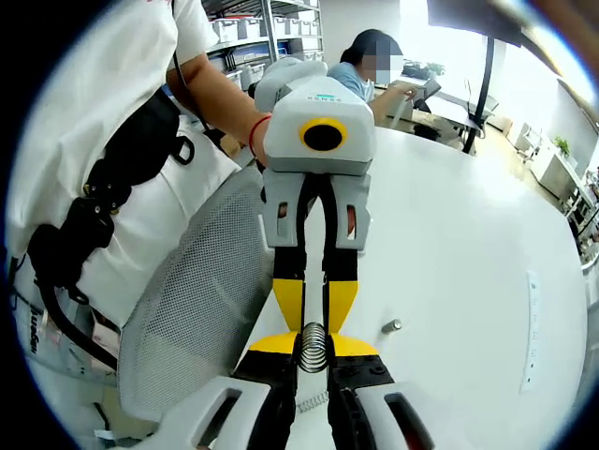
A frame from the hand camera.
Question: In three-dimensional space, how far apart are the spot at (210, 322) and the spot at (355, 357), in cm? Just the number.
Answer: 26

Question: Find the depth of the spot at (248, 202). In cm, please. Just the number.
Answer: 30

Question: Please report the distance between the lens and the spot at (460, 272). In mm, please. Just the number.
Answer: 294

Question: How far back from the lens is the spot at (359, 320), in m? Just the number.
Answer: 0.28

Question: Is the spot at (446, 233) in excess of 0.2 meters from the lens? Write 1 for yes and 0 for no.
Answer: 1

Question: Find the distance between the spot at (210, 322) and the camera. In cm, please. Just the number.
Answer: 26

